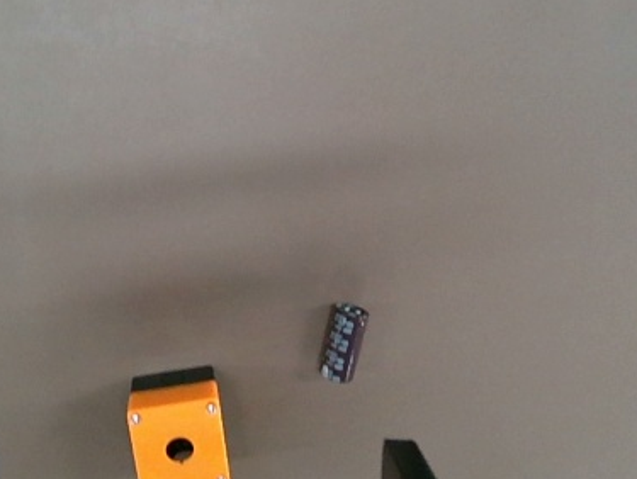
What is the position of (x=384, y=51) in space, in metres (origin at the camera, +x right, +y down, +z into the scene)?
(0.052, -0.152, 0.535)

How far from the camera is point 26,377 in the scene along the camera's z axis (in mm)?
532

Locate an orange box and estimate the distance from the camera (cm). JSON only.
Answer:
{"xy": [177, 435], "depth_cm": 50.9}

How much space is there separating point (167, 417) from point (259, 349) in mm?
104

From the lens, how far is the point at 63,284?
52.1 cm

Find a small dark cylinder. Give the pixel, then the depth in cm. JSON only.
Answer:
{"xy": [345, 340], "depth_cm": 56.0}

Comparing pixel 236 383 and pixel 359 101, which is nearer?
pixel 359 101

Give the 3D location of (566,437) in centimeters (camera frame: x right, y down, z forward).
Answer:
(23.3, 18.8, 66.3)

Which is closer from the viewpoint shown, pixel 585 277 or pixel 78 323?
pixel 78 323

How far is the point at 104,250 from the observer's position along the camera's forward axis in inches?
20.55

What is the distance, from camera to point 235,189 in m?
0.534

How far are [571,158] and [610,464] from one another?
1.012 feet

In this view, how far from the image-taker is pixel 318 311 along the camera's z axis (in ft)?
1.892

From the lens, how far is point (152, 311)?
1.783ft

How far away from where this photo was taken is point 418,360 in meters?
0.609

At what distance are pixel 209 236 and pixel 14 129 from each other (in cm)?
17.6

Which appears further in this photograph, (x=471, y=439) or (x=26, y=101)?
(x=471, y=439)

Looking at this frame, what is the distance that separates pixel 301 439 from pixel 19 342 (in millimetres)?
262

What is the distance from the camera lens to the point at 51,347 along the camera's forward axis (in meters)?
0.531
